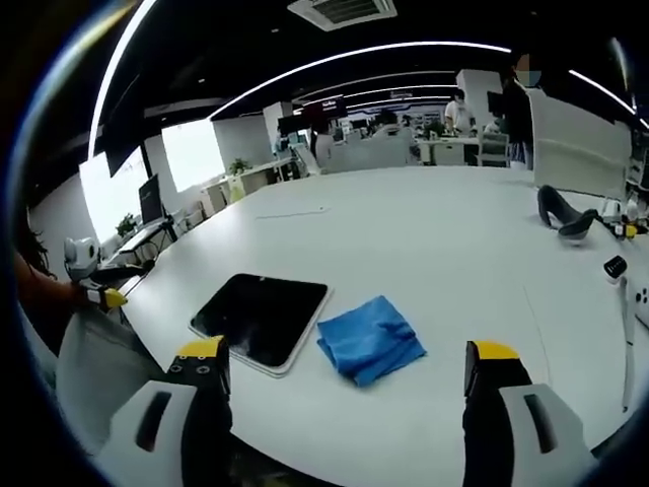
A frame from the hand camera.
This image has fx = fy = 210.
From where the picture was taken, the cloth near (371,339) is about 21.2 cm away.
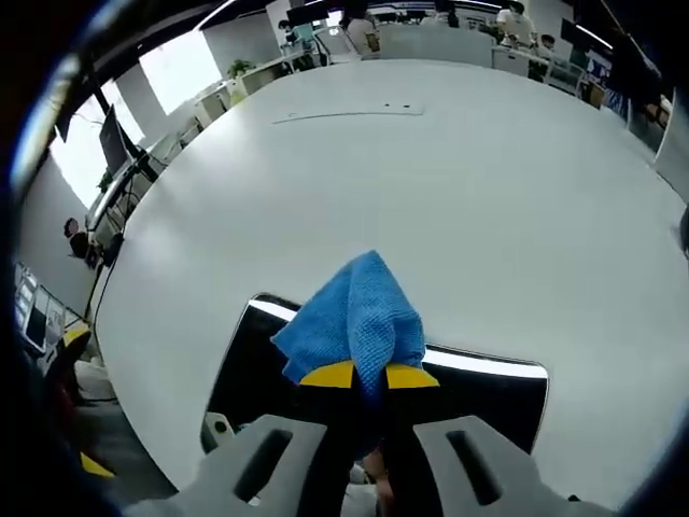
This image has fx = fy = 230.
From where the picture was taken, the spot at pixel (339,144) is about 28.0 cm away.
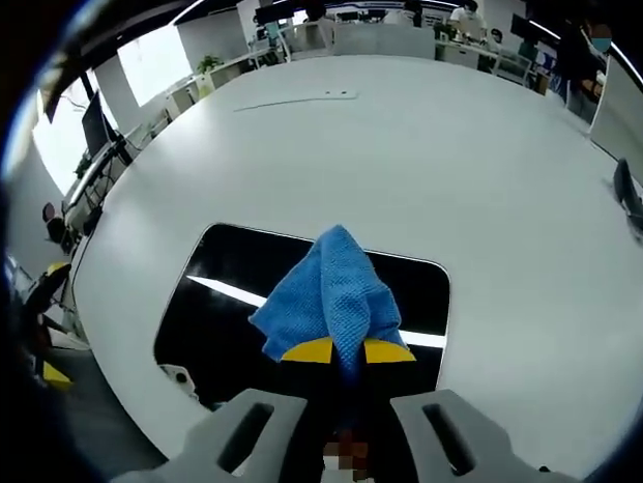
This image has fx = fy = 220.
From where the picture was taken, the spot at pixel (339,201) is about 20.5 cm away.
